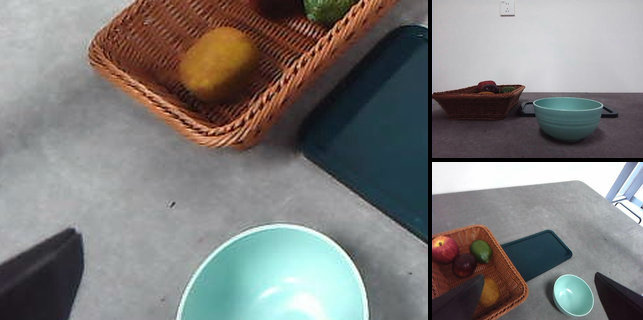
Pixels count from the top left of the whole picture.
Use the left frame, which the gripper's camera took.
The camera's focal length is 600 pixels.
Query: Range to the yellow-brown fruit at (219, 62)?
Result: Approximately 0.503 m
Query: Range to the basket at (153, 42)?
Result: Approximately 0.580 m
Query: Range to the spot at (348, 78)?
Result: Approximately 0.515 m
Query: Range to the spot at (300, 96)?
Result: Approximately 0.526 m
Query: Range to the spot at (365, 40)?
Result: Approximately 0.535 m
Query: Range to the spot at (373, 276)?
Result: Approximately 0.426 m
